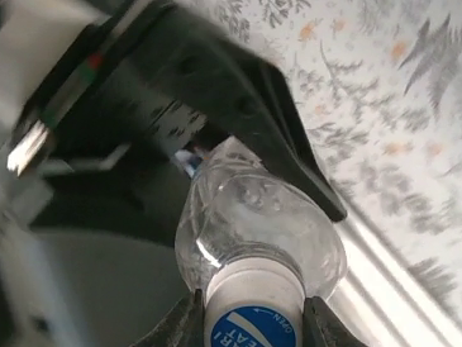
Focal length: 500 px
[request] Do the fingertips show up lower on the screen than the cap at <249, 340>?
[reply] no
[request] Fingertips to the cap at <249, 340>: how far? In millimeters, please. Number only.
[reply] 45
